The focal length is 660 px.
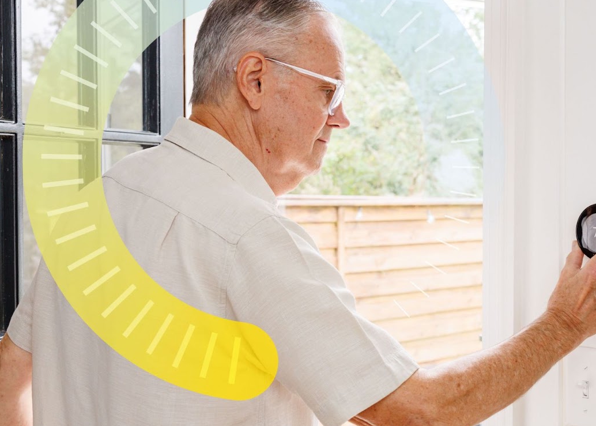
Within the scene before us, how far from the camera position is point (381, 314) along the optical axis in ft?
10.7

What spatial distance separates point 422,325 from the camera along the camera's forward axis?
11.6 feet

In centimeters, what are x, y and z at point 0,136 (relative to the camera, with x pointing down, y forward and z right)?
(-14, 119, -55)

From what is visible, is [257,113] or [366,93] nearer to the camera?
[257,113]

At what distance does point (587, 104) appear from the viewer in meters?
1.03

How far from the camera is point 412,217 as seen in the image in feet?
10.2

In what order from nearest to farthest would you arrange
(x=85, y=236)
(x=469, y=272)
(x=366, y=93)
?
(x=85, y=236) → (x=469, y=272) → (x=366, y=93)

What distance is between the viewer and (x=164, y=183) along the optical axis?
0.85 m

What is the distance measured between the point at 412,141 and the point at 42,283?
11.2 feet

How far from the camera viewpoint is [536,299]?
43.1 inches

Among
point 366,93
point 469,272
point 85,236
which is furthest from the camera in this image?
point 366,93

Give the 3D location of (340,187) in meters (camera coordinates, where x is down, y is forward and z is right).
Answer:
(-0.18, 4.54, 0.29)

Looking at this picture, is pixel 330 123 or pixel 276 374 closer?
pixel 276 374

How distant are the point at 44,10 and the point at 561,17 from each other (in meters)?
1.00

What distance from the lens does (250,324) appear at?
765mm

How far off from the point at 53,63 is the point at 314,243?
2.86 feet

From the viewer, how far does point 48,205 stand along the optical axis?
51.3 inches

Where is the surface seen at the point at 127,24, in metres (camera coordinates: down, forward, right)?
(-0.45, 1.52, -0.40)

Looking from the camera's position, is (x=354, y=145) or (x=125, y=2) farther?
(x=354, y=145)

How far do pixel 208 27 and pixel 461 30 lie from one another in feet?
1.28

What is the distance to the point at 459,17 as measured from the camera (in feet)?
3.44

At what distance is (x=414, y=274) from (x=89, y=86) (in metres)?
2.40

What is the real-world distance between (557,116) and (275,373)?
619 millimetres
